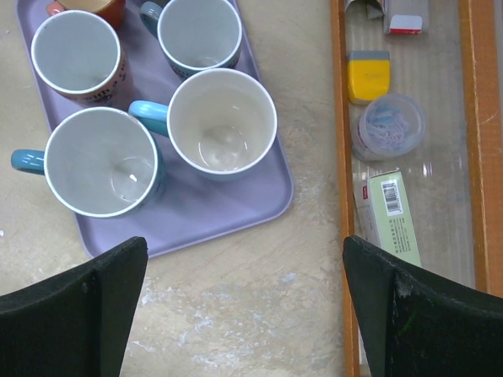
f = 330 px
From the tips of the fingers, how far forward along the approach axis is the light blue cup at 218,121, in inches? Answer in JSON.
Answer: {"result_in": 7.5}
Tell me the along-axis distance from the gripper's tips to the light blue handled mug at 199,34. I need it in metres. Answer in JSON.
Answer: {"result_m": 0.239}
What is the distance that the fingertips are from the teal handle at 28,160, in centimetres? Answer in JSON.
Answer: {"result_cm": 20.0}
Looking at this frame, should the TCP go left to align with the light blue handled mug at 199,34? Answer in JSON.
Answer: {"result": true}
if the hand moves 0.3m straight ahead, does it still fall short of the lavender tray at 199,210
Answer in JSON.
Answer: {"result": false}
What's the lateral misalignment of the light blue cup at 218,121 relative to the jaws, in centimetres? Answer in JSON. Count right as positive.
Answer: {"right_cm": -2.7}
